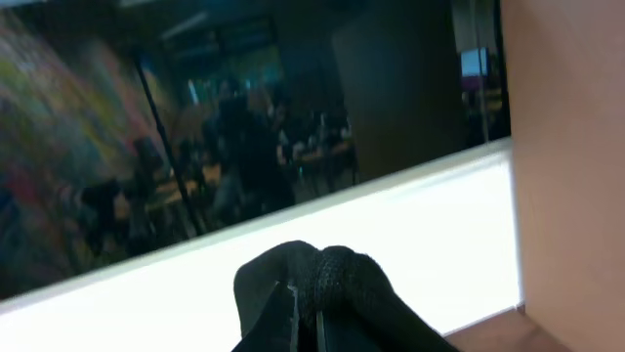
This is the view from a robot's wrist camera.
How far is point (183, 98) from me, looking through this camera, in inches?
21.4
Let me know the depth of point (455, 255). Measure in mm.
654
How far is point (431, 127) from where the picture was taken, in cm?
64.9
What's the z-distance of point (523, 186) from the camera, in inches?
23.3
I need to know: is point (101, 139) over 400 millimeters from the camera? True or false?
true
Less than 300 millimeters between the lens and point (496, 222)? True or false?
false
